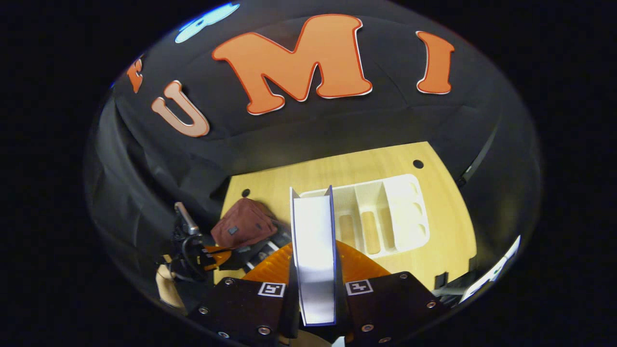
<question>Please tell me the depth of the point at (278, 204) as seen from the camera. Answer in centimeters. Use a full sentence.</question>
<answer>Looking through the camera, the point at (278, 204) is about 64.3 cm away.</answer>
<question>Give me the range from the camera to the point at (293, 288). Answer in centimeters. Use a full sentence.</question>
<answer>From the lens, the point at (293, 288) is about 6.9 cm away.</answer>
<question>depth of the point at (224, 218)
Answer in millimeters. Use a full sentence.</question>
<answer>The estimated depth of the point at (224, 218) from the camera is 535 mm.</answer>
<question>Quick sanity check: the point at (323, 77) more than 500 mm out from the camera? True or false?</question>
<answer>false</answer>
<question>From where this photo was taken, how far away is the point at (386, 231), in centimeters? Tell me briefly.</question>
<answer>The depth of the point at (386, 231) is 45.7 cm.</answer>
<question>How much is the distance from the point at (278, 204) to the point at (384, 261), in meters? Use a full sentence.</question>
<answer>A straight line from the point at (278, 204) to the point at (384, 261) would be 0.495 m long.</answer>
